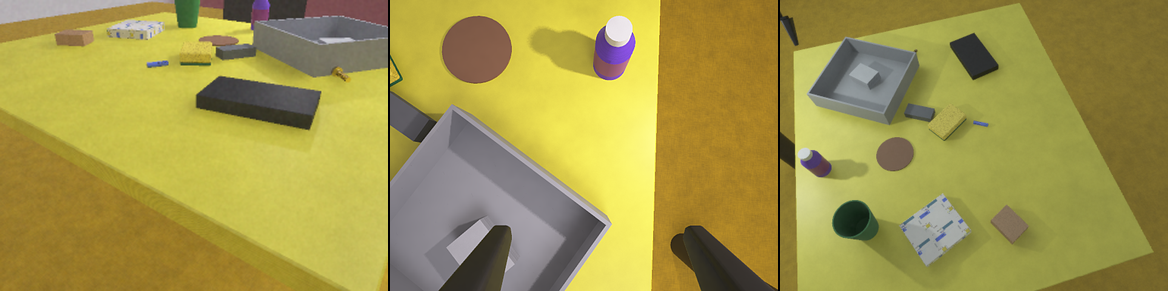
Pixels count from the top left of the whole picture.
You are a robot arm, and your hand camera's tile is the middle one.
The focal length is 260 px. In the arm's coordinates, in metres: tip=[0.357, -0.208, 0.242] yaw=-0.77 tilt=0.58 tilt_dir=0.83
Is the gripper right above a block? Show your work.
Block: pixel (402, 115)
Going straight down, the gripper lands at: (586, 189)
Offset right in the image ≈ -0.259 m
Offset up in the image ≈ 0.104 m
Image right, in the arm's axes = (cos(yaw), sin(yaw)) = (cos(-0.77), sin(-0.77)) = (0.718, -0.696)
Image up, in the arm's axes = (-sin(yaw), cos(yaw)) = (0.696, 0.718)
Move = offset right × image right + offset up × image up = -0.259 × (0.718, -0.696) + 0.104 × (0.696, 0.718) = (-0.114, 0.255) m
Target = tip + move = (0.357, -0.208) + (-0.114, 0.255) = (0.243, 0.047) m
Length of the move = √((-0.114)² + 0.255²) = 0.279 m
Lined up (within 0.02 m)? 0.279 ≥ 0.02, so no
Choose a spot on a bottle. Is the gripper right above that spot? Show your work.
Bottle: pixel (614, 48)
Going straight down, the gripper lands at: (586, 189)
Offset right in the image ≈ 0.030 m
Offset up in the image ≈ 0.171 m
Image right, in the arm's axes = (cos(yaw), sin(yaw)) = (cos(-0.77), sin(-0.77)) = (0.718, -0.696)
Image up, in the arm's axes = (-sin(yaw), cos(yaw)) = (0.696, 0.718)
Move = offset right × image right + offset up × image up = 0.030 × (0.718, -0.696) + 0.171 × (0.696, 0.718) = (0.141, 0.102) m
Target = tip + move = (0.357, -0.208) + (0.141, 0.102) = (0.498, -0.106) m
Length of the move = √(0.141² + 0.102²) = 0.174 m
Lined up (within 0.02 m)? 0.174 ≥ 0.02, so no
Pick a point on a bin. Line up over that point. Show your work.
Bin: pixel (454, 201)
Going straight down, the gripper lands at: (586, 189)
Offset right in the image ≈ -0.188 m
Offset up in the image ≈ -0.016 m
Image right, in the arm's axes = (cos(yaw), sin(yaw)) = (cos(-0.77), sin(-0.77)) = (0.718, -0.696)
Image up, in the arm's axes = (-sin(yaw), cos(yaw)) = (0.696, 0.718)
Move = offset right × image right + offset up × image up = -0.188 × (0.718, -0.696) + (-0.016) × (0.696, 0.718) = (-0.146, 0.119) m
Target = tip + move = (0.357, -0.208) + (-0.146, 0.119) = (0.211, -0.089) m
Length of the move = √((-0.146)² + 0.119²) = 0.188 m
Lined up before the move (within 0.02 m)? 0.188 ≥ 0.02, so no
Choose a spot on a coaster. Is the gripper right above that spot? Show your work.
Coaster: pixel (476, 49)
Going straight down, the gripper lands at: (586, 189)
Offset right in the image ≈ -0.164 m
Offset up in the image ≈ 0.207 m
Image right, in the arm's axes = (cos(yaw), sin(yaw)) = (cos(-0.77), sin(-0.77)) = (0.718, -0.696)
Image up, in the arm's axes = (-sin(yaw), cos(yaw)) = (0.696, 0.718)
Move = offset right × image right + offset up × image up = -0.164 × (0.718, -0.696) + 0.207 × (0.696, 0.718) = (0.026, 0.263) m
Target = tip + move = (0.357, -0.208) + (0.026, 0.263) = (0.383, 0.055) m
Length of the move = √(0.026² + 0.263²) = 0.264 m
Lined up (within 0.02 m)? 0.264 ≥ 0.02, so no
